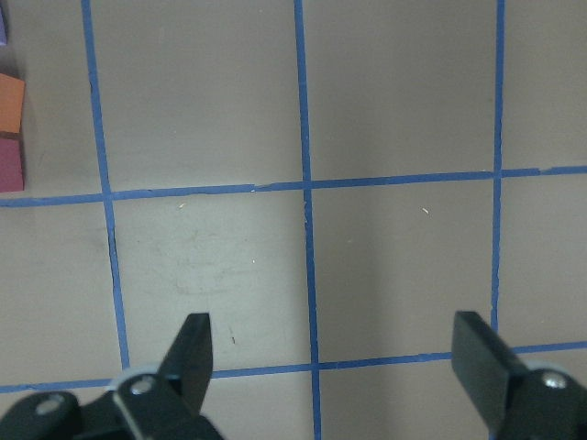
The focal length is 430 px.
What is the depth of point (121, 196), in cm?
51.2
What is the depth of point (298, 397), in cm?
56.2
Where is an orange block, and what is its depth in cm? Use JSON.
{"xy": [11, 86], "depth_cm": 46.8}
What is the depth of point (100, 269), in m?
0.523
